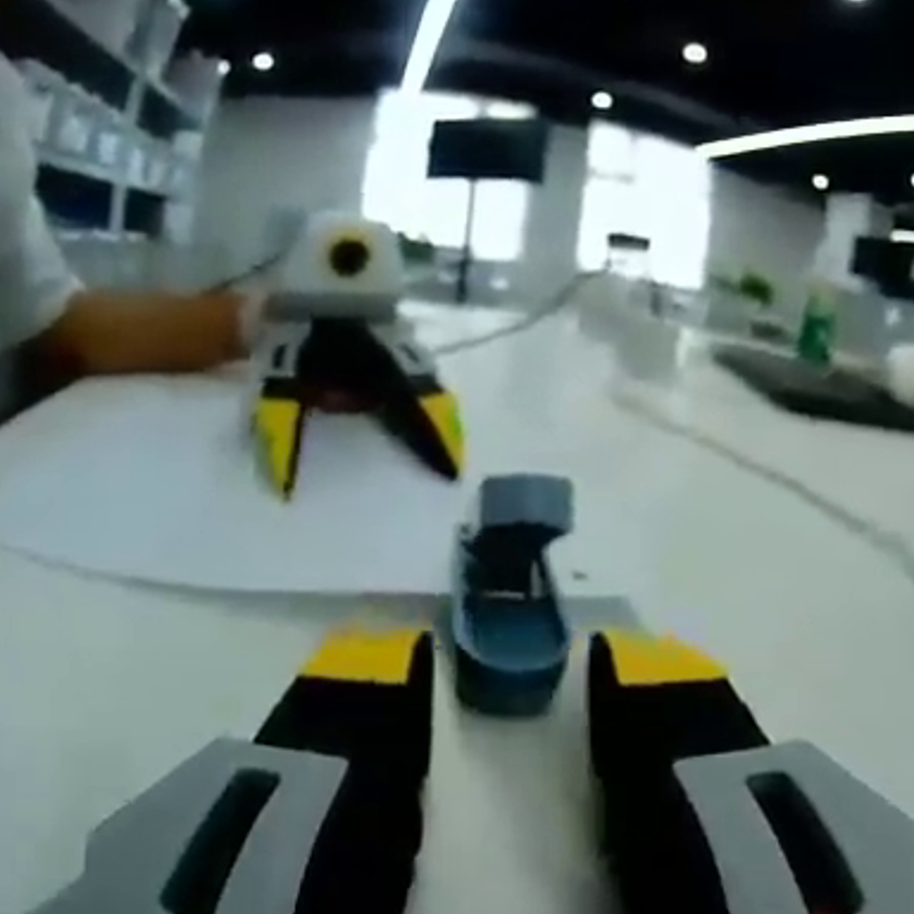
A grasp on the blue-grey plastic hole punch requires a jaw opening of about 1.0 inches.
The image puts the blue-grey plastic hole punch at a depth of 4.8 inches.
